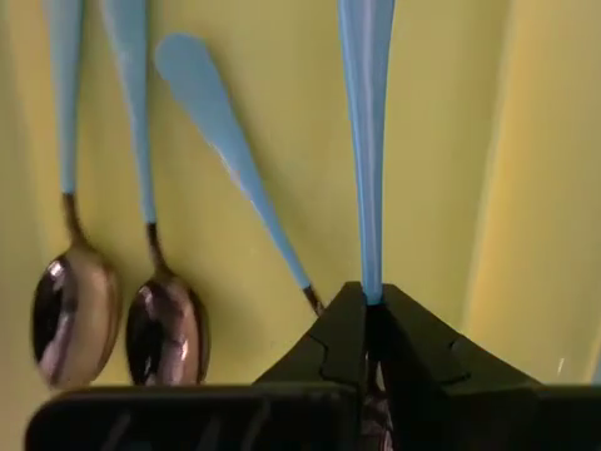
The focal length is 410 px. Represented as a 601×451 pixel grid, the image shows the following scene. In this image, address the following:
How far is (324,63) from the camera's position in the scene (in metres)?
0.136

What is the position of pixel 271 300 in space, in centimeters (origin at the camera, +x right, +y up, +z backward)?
(-1.1, -2.9, -16.1)

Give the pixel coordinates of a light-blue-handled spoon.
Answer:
(366, 138)

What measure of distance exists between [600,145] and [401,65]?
0.074m

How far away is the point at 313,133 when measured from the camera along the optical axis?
5.62 inches

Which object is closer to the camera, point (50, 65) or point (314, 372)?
point (314, 372)

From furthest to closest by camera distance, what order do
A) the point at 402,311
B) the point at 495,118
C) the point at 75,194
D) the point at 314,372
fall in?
the point at 75,194 > the point at 495,118 > the point at 402,311 > the point at 314,372

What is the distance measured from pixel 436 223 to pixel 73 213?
0.436 feet

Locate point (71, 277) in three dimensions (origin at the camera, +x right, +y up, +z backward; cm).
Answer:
(-8.3, -1.9, -15.4)

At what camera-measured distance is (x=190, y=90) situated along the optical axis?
0.139 m

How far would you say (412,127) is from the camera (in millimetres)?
139

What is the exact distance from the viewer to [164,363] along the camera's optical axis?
149 mm

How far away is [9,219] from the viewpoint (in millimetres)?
149

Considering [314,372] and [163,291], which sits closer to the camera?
[314,372]

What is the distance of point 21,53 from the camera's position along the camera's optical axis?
0.469 ft

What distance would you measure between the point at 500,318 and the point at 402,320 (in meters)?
0.094

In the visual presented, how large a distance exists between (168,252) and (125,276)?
0.021 metres

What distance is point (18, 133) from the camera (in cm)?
14.8
